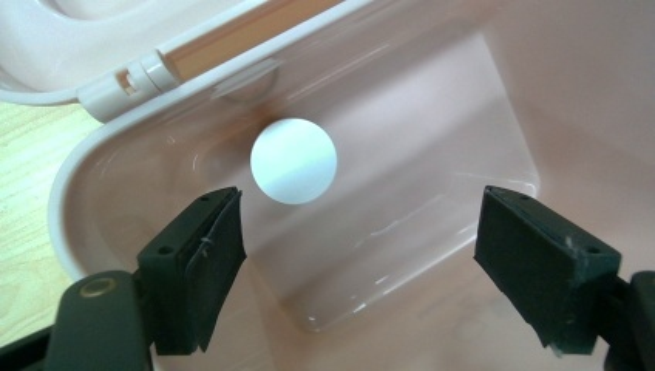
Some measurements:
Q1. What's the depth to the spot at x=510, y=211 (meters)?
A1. 0.085 m.

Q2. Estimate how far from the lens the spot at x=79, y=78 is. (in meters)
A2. 0.091 m.

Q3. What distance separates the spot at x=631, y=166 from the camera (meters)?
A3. 0.176 m.

